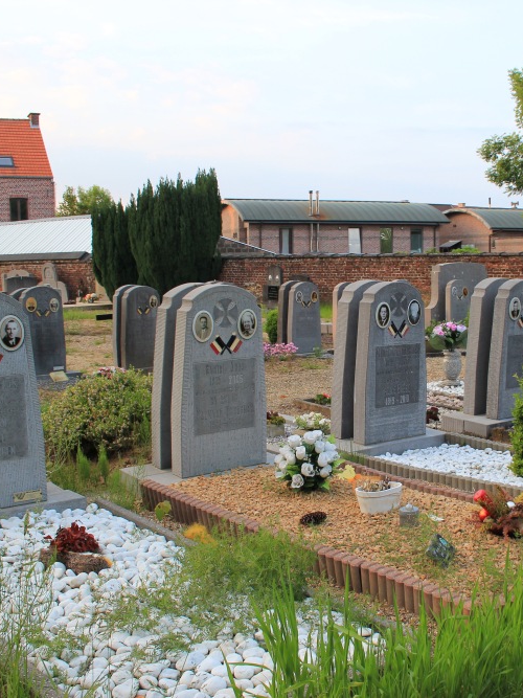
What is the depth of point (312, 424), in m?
6.430
